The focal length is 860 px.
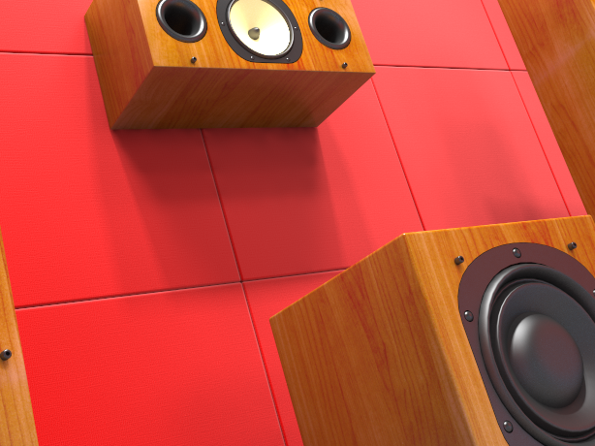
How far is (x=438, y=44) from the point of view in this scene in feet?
7.38

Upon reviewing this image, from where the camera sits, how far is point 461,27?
2329 millimetres

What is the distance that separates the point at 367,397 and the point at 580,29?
985mm

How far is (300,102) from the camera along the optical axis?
176 cm

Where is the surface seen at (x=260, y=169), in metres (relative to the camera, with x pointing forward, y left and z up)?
(1.78, 0.08, 0.11)

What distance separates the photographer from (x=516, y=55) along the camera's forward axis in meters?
2.40

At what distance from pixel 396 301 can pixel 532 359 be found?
0.18m

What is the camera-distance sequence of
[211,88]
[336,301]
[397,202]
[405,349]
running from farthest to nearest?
[397,202] → [211,88] → [336,301] → [405,349]

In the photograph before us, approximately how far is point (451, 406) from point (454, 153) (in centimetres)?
117

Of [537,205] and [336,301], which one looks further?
[537,205]

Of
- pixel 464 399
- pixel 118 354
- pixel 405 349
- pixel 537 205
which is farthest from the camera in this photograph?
pixel 537 205

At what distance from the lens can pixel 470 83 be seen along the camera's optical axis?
2.25 metres

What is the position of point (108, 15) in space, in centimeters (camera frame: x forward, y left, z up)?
(160, 36, 39)

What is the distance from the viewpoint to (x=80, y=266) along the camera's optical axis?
149cm

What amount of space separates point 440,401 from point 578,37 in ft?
3.33

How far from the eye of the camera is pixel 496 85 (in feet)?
7.56

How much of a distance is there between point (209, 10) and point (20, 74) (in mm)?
375

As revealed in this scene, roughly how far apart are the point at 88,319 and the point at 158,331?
0.13 m

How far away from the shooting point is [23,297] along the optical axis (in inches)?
55.9

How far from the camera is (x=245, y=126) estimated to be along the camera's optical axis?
1.80 meters

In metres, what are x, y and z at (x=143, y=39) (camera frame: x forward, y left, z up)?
(1.48, 0.27, 0.32)

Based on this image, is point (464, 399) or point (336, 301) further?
point (336, 301)

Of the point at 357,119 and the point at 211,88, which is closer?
the point at 211,88
